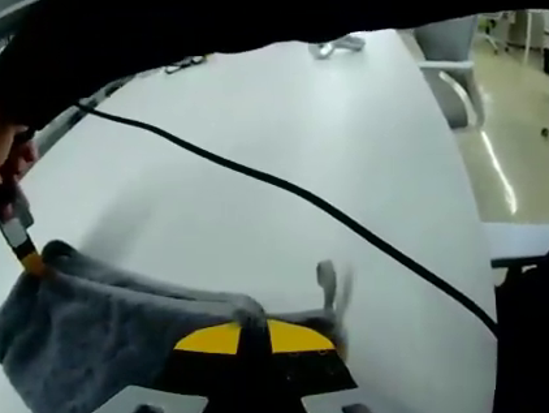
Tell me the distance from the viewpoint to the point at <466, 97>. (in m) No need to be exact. 0.74 m
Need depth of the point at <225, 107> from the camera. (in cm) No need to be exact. 47 cm
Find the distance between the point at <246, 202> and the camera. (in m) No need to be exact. 0.27 m
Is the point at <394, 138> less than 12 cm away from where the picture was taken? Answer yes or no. no
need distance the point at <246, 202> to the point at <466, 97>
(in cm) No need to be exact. 93 cm
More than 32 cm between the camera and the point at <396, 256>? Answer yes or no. no
